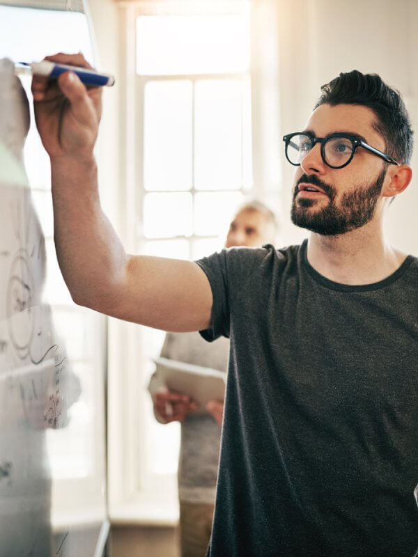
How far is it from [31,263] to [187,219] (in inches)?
77.8

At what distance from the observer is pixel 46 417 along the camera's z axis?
2.57 ft

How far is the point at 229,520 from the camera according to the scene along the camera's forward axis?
3.41ft

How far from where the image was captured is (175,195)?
8.71 ft

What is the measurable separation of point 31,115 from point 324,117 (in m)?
0.65

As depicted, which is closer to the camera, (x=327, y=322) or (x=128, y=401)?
(x=327, y=322)

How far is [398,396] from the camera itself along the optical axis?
100cm

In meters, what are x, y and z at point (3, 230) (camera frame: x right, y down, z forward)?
(-0.21, -0.05, 0.57)

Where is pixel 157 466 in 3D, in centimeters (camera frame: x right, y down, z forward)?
(-24, 87, 255)

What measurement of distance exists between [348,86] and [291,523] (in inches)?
34.5

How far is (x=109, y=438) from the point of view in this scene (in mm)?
2316

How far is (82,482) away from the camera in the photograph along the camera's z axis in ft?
4.11

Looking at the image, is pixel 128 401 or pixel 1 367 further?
pixel 128 401

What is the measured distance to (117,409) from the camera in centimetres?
239

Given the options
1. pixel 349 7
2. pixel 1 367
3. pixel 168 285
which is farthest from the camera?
pixel 349 7

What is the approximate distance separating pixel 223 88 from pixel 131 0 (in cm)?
58

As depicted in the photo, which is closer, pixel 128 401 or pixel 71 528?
pixel 71 528

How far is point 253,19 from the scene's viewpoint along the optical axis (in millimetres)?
2596

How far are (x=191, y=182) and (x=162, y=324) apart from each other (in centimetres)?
174

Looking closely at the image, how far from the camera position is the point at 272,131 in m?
2.50

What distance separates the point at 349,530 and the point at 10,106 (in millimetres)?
876

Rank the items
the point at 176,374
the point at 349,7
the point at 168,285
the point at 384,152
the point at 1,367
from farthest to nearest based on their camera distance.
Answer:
the point at 349,7 → the point at 176,374 → the point at 384,152 → the point at 168,285 → the point at 1,367

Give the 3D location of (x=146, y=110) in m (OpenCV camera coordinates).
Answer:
(-0.30, -0.81, 2.64)
